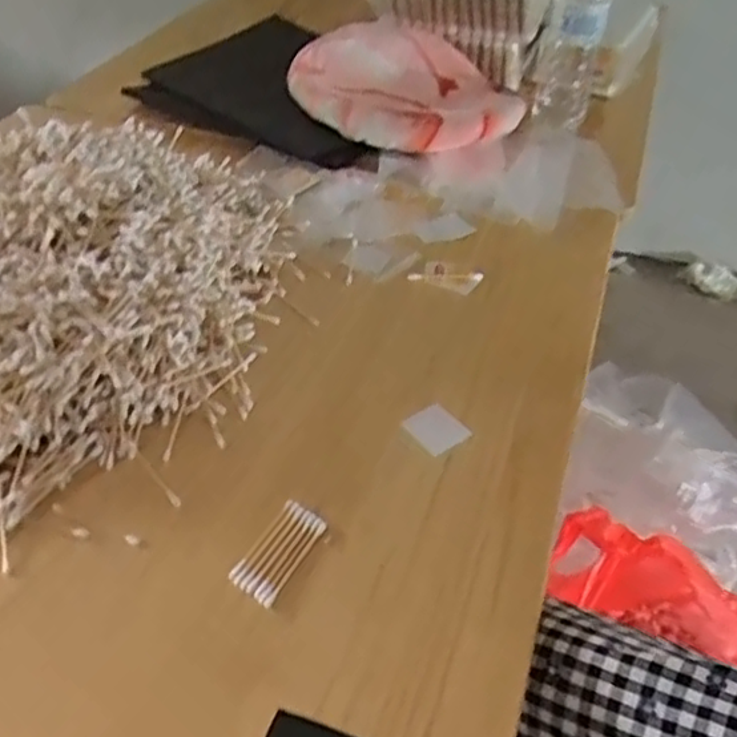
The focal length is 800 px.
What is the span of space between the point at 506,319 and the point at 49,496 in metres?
0.46

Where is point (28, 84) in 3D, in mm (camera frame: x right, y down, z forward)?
(-938, -784, 2165)

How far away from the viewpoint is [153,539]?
0.53m

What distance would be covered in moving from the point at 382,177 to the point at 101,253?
0.40 metres

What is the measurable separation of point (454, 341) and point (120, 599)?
0.39 m

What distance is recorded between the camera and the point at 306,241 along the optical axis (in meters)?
0.84

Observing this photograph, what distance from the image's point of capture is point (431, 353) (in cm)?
72.7

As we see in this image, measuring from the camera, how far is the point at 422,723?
442 mm

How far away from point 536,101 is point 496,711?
2.964 feet

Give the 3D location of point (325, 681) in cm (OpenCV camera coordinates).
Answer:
(-2.5, 18.0, 46.0)

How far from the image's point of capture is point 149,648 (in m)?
0.47

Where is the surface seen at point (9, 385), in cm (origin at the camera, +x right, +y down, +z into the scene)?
(-25.2, 1.2, 55.3)

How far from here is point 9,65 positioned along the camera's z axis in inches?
84.63

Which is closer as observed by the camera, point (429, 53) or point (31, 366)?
point (31, 366)

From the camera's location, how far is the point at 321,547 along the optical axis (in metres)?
0.53

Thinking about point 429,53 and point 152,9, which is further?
point 152,9

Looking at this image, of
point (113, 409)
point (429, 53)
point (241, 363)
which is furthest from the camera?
point (429, 53)

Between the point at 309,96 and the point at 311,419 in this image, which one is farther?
the point at 309,96

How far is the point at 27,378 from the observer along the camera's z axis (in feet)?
1.82

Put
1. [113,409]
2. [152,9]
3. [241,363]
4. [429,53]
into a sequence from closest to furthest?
[113,409] < [241,363] < [429,53] < [152,9]

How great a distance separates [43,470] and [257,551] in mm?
169

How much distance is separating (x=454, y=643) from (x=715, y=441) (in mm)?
995

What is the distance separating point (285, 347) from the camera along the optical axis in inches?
27.20
